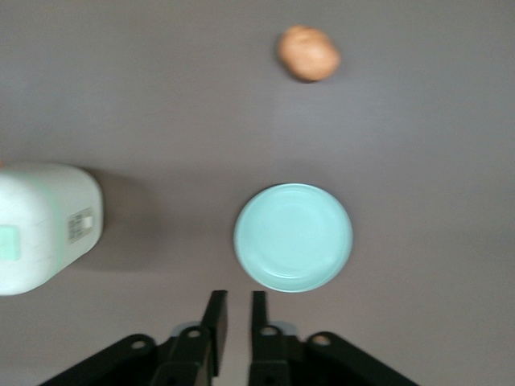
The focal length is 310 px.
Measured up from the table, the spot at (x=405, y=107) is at 0.0 in.
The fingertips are 15.8 in off the table.
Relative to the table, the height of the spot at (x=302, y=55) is 1.8 in.
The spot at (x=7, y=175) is 6.6 in above the table.
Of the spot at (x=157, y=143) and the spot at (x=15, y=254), the spot at (x=15, y=254) is higher.
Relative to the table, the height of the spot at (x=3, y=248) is 7.2 in.
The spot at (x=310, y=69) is 1.6 in above the table.
